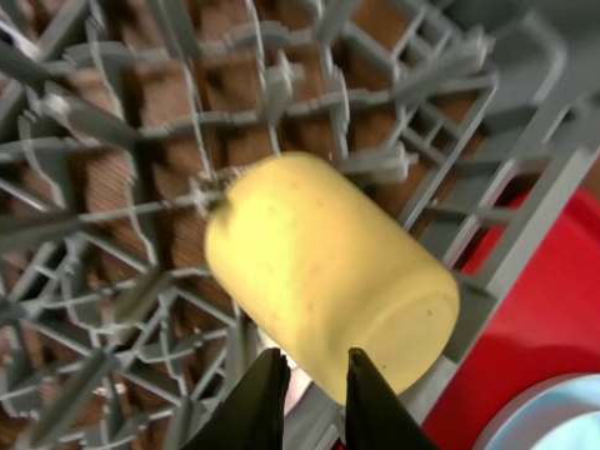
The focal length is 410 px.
The longest side of the small yellow cup is approximately 10.4 cm.
The small yellow cup is roughly 6.2 cm across.
From the viewpoint of this photo, the small yellow cup is 13.3 cm away.
Between the grey dishwasher rack and the red serving tray, the more distant from the lens is the red serving tray.
